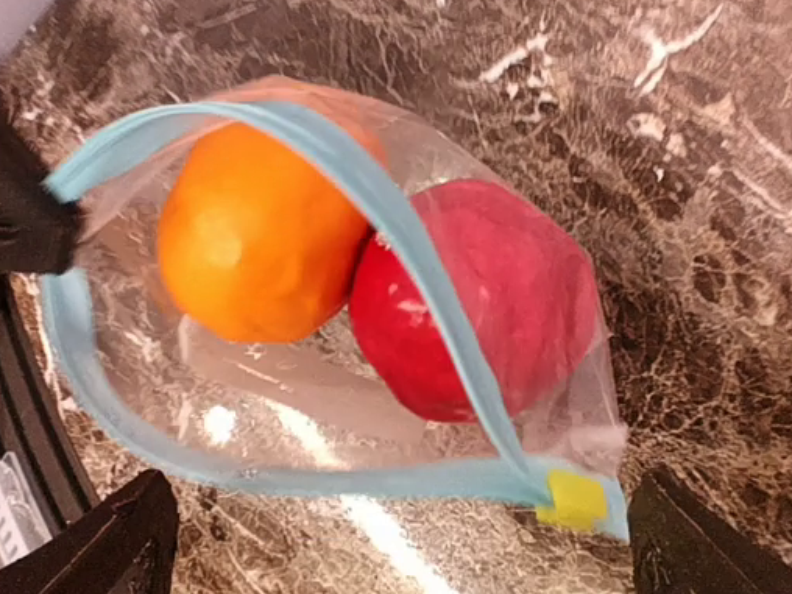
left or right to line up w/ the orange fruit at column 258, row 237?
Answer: left
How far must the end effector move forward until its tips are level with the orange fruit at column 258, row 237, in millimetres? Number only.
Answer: 54
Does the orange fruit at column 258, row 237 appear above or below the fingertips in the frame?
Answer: above
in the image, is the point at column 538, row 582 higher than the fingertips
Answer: no
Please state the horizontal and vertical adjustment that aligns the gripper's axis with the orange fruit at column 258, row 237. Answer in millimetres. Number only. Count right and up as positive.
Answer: -36, 32
